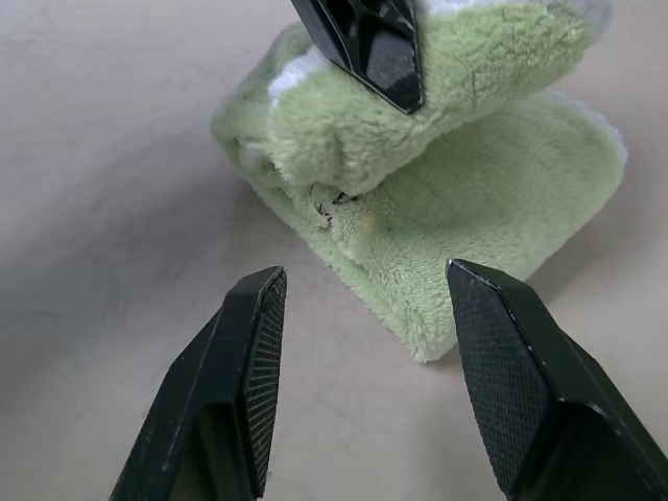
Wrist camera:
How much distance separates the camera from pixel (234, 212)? ~20.9 centimeters.
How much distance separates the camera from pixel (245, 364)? ~6.5 centimeters.
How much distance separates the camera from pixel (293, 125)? ~10.8 centimeters.
